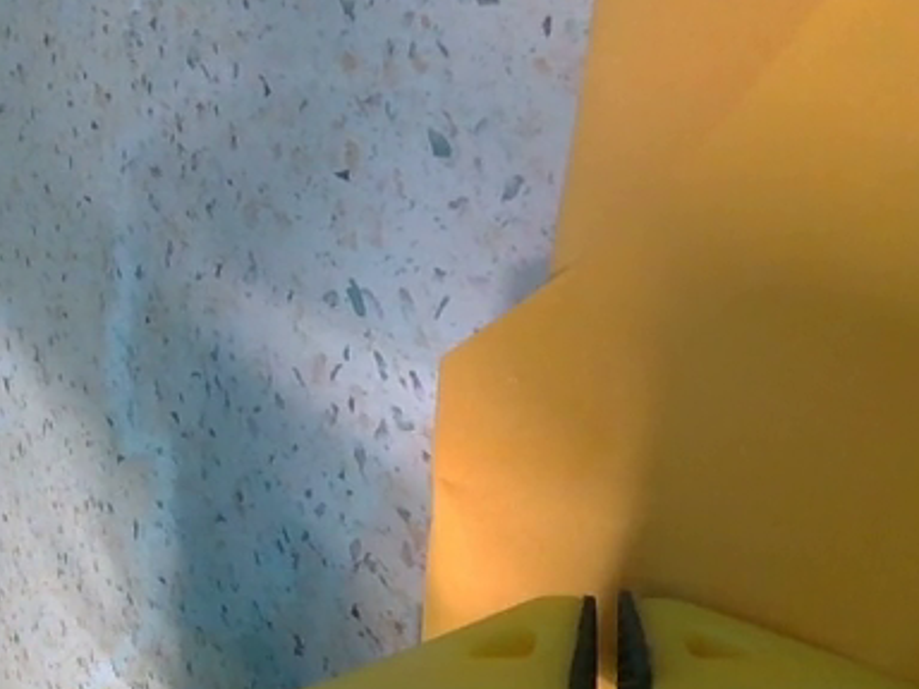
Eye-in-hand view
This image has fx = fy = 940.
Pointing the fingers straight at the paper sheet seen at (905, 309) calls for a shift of 0.021 meters right and 0.041 meters up.
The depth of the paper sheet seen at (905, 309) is 0.069 meters.
